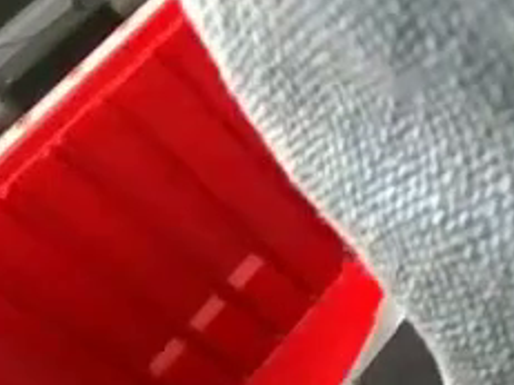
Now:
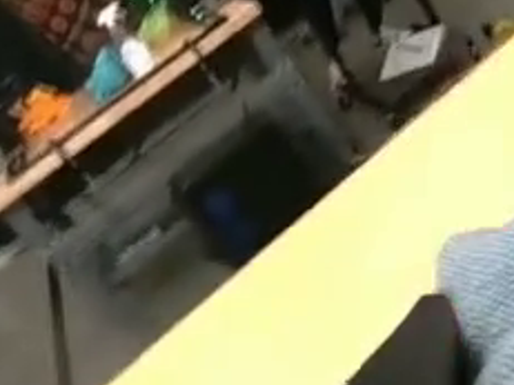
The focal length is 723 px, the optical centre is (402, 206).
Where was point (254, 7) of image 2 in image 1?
out of view
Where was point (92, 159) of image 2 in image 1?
out of view
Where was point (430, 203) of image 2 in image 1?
hidden
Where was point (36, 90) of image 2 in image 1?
out of view
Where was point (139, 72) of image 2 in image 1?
out of view
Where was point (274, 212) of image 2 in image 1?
hidden
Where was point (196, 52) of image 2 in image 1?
out of view
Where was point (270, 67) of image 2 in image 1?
out of view
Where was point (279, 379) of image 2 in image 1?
out of view
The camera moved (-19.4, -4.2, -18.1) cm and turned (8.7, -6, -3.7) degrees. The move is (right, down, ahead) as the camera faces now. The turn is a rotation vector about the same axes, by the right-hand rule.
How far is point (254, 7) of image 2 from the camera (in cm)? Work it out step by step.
In image 1: out of view, so can't triangulate
Estimated depth ≈ 271.7 cm
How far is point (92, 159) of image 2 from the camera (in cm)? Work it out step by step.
In image 1: out of view, so can't triangulate
Estimated depth ≈ 257.9 cm
